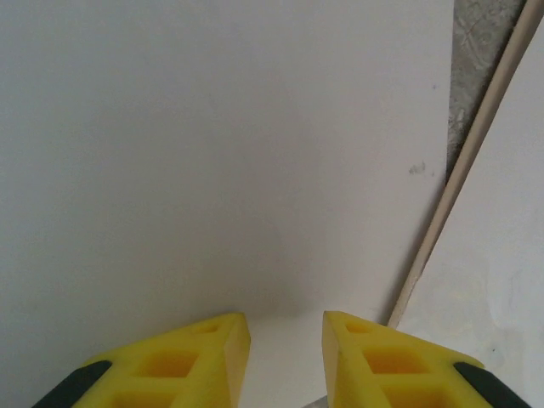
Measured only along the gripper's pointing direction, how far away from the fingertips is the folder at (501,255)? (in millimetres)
approximately 43 millimetres
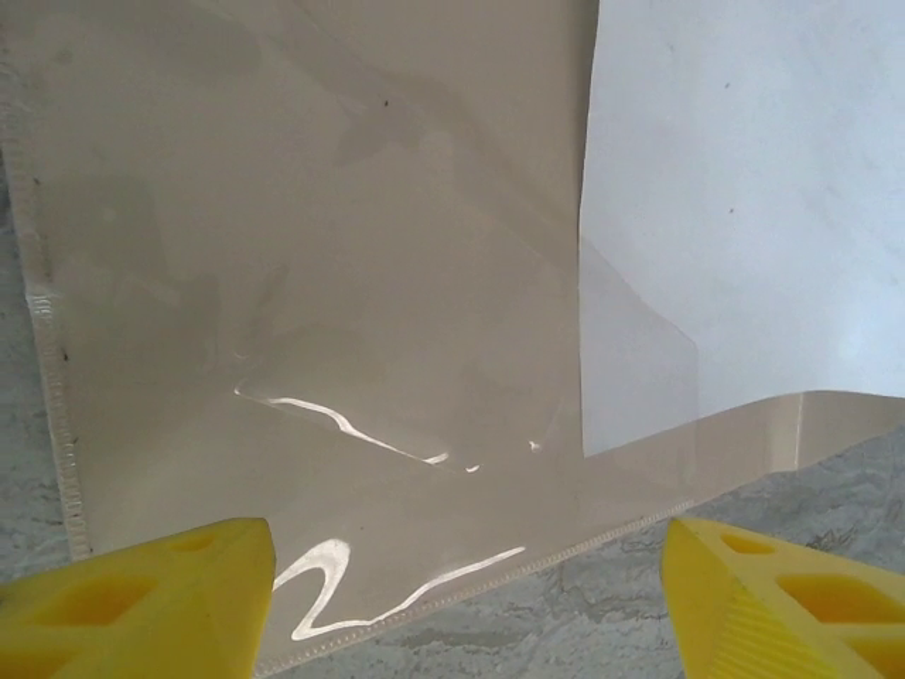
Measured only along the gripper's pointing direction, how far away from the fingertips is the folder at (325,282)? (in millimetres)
approximately 53 millimetres
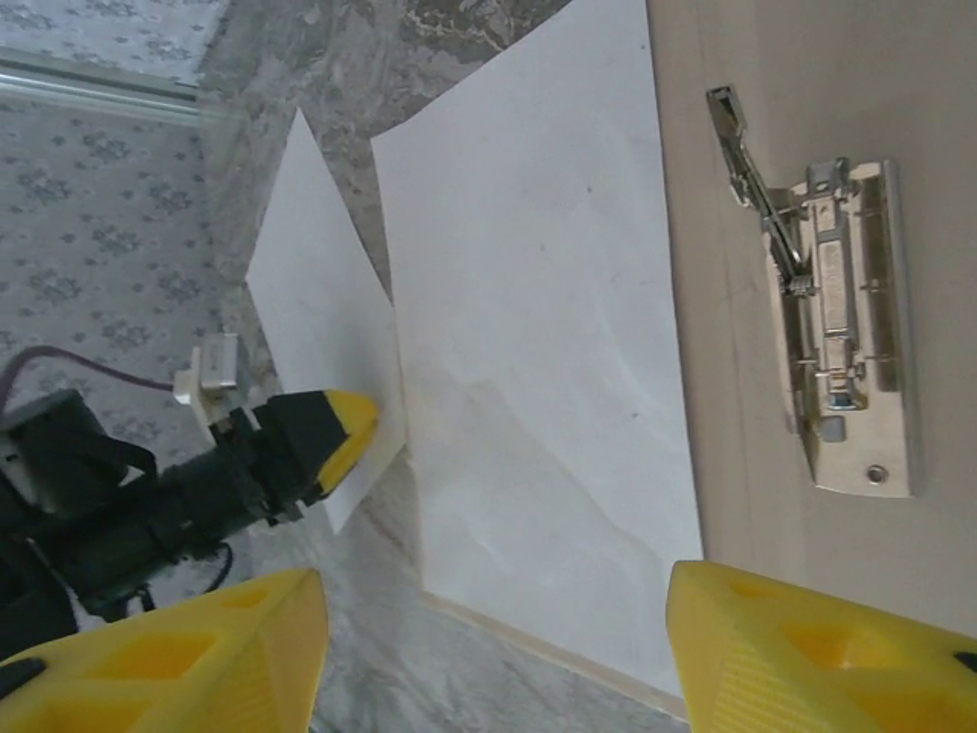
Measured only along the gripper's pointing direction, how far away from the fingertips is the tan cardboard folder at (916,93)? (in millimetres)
approximately 114 millimetres
